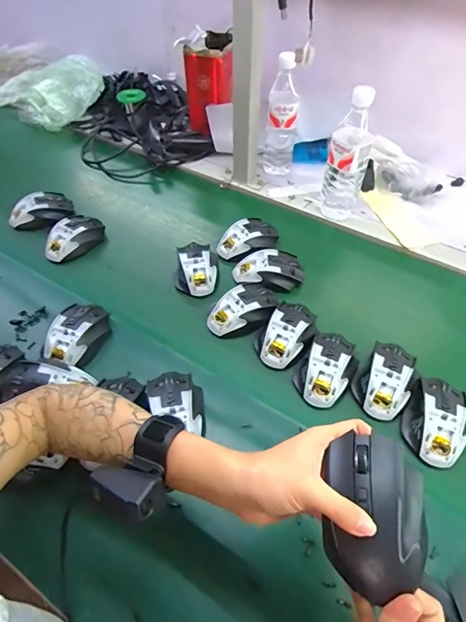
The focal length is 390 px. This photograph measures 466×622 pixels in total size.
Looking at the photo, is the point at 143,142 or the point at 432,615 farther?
the point at 143,142

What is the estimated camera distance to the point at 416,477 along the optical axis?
11.83 inches

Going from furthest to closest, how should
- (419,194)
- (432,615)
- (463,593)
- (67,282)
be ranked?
1. (419,194)
2. (67,282)
3. (463,593)
4. (432,615)

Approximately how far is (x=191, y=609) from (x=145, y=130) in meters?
0.877

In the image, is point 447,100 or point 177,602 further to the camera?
point 447,100

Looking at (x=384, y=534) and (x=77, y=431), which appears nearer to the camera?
(x=384, y=534)

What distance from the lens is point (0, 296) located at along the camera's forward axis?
659mm

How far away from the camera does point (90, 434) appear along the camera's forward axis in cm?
37.0

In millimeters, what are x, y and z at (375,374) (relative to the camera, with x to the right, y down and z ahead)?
(189, 84, 522)

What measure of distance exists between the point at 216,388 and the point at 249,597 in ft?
0.766

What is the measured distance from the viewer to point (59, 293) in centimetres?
66.6

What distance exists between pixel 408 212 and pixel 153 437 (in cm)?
71.2

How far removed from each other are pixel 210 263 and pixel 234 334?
13.9cm

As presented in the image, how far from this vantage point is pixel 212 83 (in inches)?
33.30

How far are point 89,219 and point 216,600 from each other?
2.057ft

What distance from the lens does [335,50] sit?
811 millimetres

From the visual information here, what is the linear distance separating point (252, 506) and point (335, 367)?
0.884ft

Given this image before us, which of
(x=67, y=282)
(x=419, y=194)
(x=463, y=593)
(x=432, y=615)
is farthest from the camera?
(x=419, y=194)

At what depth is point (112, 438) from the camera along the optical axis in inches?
14.32

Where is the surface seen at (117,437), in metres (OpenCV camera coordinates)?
(-0.107, 0.116, 0.363)

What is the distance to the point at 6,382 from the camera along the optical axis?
1.640 feet

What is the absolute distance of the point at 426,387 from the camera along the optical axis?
1.684 feet

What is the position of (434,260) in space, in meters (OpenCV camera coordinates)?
(0.357, -0.090, 0.694)
